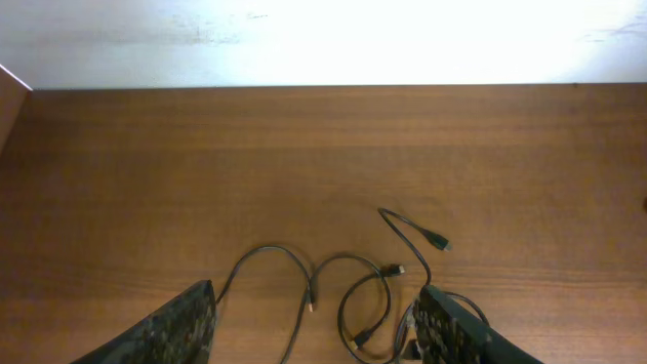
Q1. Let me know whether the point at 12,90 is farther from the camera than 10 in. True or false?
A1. true

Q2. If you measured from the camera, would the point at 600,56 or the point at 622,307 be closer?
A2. the point at 622,307

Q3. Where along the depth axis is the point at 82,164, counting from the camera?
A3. ~25.2 in

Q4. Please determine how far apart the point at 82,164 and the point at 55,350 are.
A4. ~12.9 in

